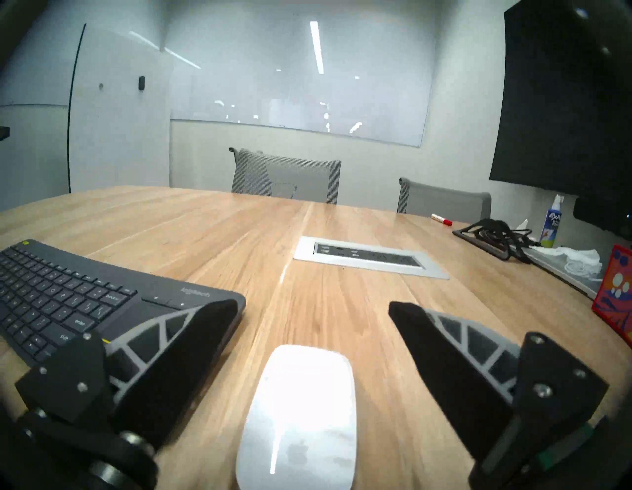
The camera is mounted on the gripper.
1. Please tell me whether the spot at (x=103, y=370) or the spot at (x=395, y=31) is farther from the camera.
the spot at (x=395, y=31)
2. The spot at (x=286, y=173) is how far from the camera, in centimeters? A rough figure will do.
104 cm
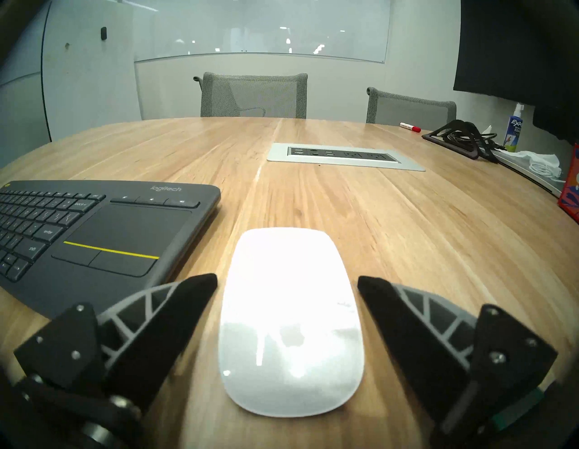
3. Please tell me whether the spot at (x=206, y=100) or the spot at (x=324, y=281) is farther from the camera.
the spot at (x=206, y=100)
4. The spot at (x=237, y=392) is how far from the camera, in centimeters? A rough figure will do.
7 cm
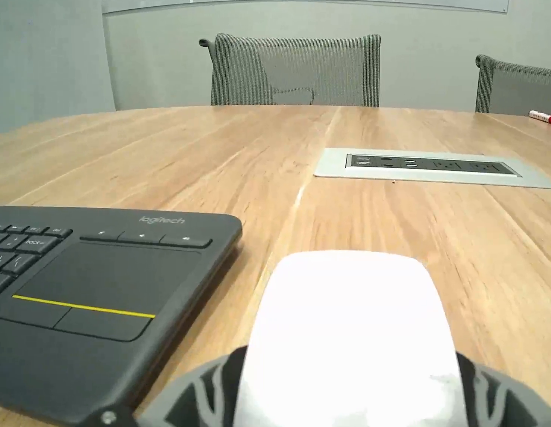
5. Please tell me whether the spot at (x=176, y=198) or the spot at (x=213, y=363) is farther from the camera.
the spot at (x=176, y=198)
6. The spot at (x=462, y=136) is how far from the camera, in centimeters? A rough figure will do.
55 cm
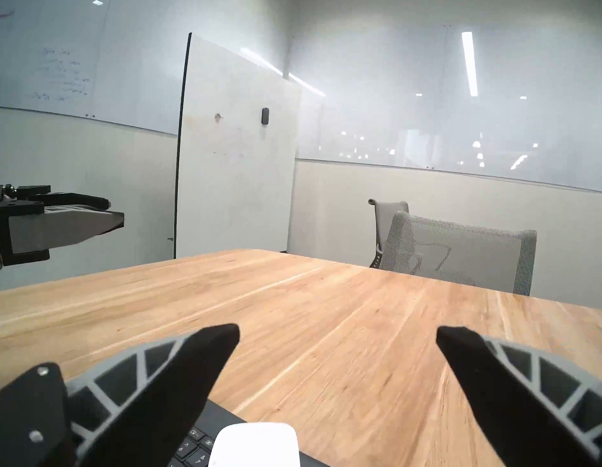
7. Please tell me whether the spot at (x=459, y=79) or the spot at (x=572, y=209) is farther from the camera.
the spot at (x=459, y=79)
8. The spot at (x=367, y=243) is how far from the camera, in centimeters? A rough figure will do.
288 cm
